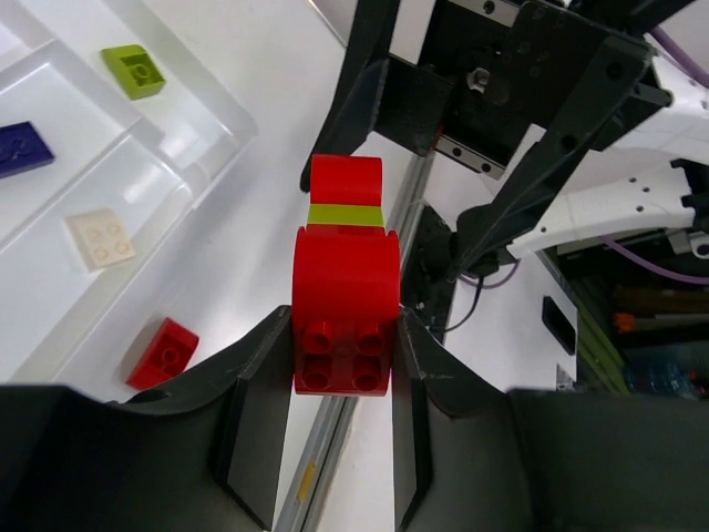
Along the camera's viewing axis, the red arched brick @ (341, 323) is thirteen centimetres out.
The distance between the camera and the lime green brick @ (133, 69) comes out to thirty-nine centimetres.
The depth of the surface at (312, 514) is forty-three centimetres.
The vector from the lime green brick @ (133, 69) to the red arched brick @ (341, 323) has a length of thirty-eight centimetres.
The estimated distance from the surface at (455, 167) to the surface at (641, 364) is four hundred one centimetres.
